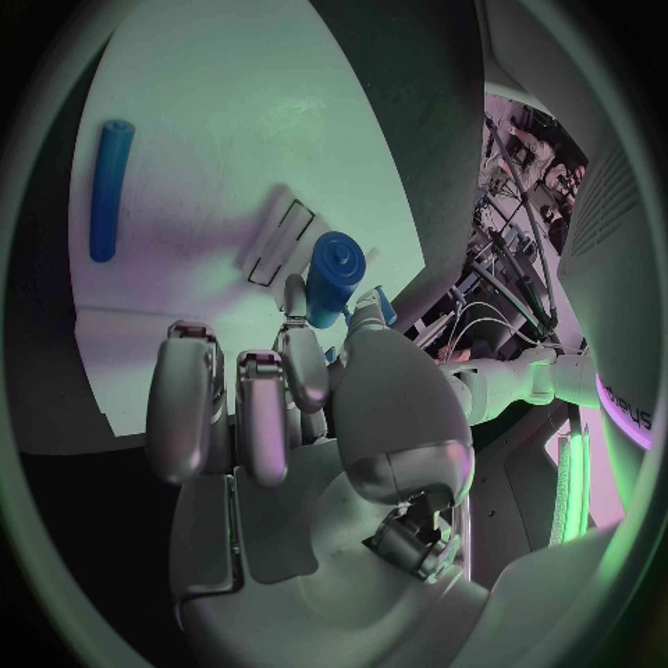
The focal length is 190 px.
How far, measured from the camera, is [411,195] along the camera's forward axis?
0.16m

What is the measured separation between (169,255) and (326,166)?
0.347ft

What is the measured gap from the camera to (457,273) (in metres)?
0.50

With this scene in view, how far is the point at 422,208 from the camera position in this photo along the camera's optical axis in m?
0.18

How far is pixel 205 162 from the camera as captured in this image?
64 mm

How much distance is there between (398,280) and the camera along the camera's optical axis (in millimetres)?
283

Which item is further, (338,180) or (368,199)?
(368,199)

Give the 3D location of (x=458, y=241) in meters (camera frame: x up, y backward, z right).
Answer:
(0.152, -0.315, 0.269)

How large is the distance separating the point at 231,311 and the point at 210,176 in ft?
0.31

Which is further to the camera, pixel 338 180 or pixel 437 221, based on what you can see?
pixel 437 221

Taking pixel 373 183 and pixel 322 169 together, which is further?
pixel 373 183

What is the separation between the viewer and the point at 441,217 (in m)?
0.22

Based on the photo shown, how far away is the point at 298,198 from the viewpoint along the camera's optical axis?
0.11 meters

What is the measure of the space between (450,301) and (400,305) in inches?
50.41

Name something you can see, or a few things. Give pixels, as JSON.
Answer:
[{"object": "blue peg", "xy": [334, 276]}]

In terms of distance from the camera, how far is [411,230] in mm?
202

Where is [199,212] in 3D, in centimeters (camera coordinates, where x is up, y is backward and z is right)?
(5.2, -7.9, -7.0)

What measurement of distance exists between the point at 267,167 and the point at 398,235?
0.528 ft
